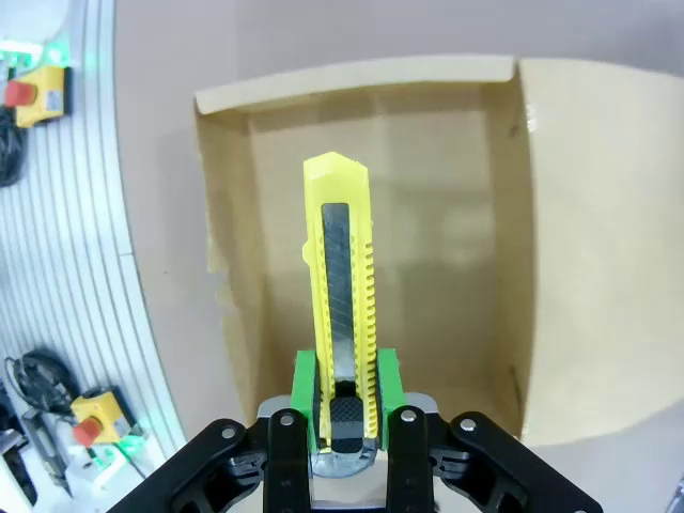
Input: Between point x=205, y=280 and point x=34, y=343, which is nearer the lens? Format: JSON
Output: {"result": "point x=205, y=280"}
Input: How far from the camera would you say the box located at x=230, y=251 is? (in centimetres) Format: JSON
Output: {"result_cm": 23.8}
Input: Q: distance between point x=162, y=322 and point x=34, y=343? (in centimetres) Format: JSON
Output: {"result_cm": 45.4}
